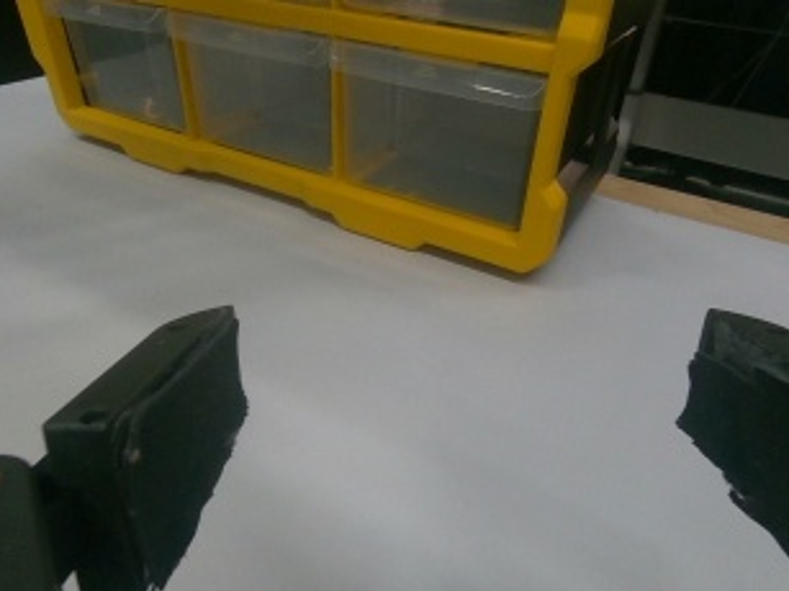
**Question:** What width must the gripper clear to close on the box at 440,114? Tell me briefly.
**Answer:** 3.0 inches wide.

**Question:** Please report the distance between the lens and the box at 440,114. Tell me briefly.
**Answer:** The box at 440,114 sits about 11.3 inches away.

